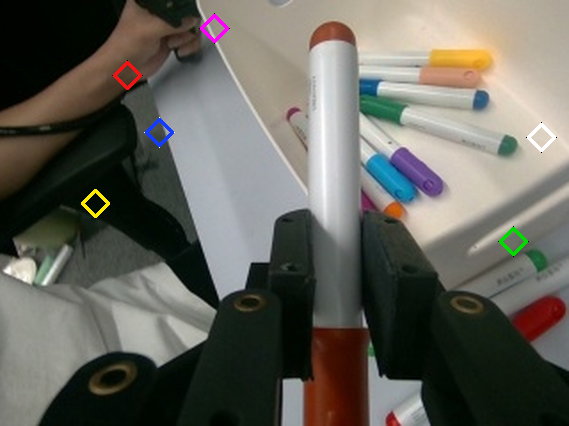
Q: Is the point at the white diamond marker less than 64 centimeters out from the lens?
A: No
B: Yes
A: B
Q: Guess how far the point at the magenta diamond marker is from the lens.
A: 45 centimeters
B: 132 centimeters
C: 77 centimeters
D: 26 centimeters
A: D
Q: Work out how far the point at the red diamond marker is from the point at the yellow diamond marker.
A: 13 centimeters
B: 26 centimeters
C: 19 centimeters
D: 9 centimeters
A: C
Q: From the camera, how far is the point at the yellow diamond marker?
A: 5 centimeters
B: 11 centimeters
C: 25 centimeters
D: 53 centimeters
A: D
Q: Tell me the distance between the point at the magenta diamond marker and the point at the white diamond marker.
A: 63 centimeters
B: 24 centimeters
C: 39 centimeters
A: B
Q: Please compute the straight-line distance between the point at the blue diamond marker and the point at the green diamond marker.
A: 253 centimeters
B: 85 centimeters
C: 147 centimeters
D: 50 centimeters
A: C
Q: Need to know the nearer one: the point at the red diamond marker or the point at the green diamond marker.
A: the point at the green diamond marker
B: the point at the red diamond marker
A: A
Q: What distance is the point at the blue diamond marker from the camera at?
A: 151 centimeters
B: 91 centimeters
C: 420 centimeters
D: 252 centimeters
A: A
